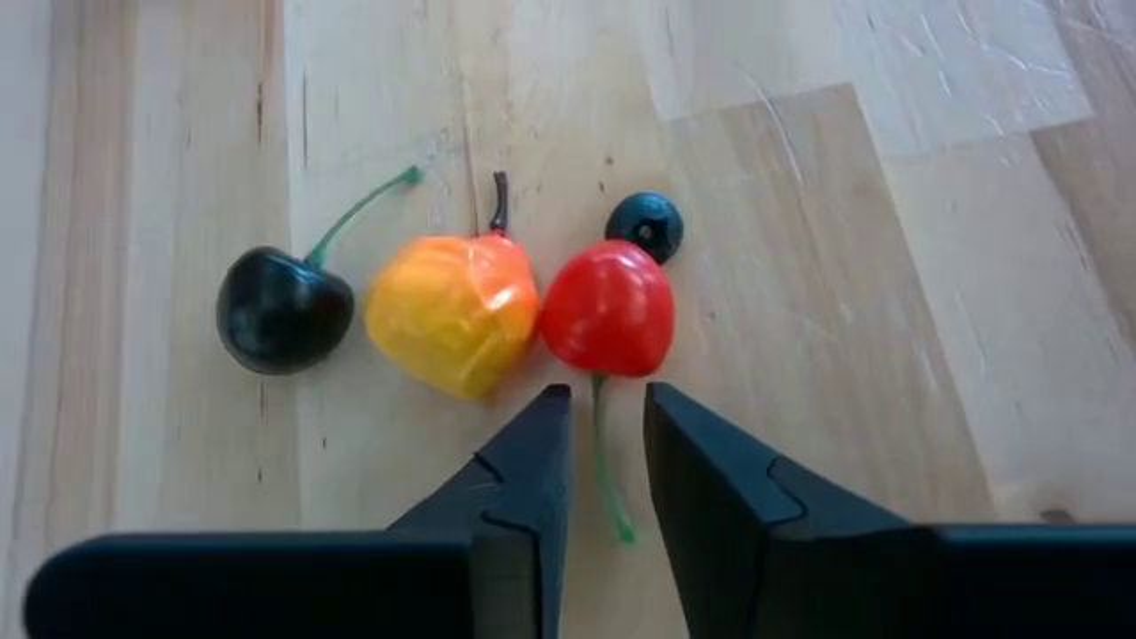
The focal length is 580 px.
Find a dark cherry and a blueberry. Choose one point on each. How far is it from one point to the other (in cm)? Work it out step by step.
Dark cherry: at (281, 311), depth ~ 11.2 cm
Blueberry: at (646, 224), depth ~ 11.5 cm
Offset in the image plane ~ 7.3 cm
Depth offset = 11.5 - 11.2 = 0.3 cm
Total distance = sqrt(offset in the image plane**2 + depth offset**2) = sqrt(7.3**2 + 0.3**2) = 7.3 cm
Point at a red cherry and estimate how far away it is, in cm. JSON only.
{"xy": [609, 306], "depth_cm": 9.9}
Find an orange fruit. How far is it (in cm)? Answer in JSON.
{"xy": [455, 315], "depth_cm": 9.7}
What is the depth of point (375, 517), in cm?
11.8
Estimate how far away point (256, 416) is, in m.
0.127
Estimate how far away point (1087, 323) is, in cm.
10.7
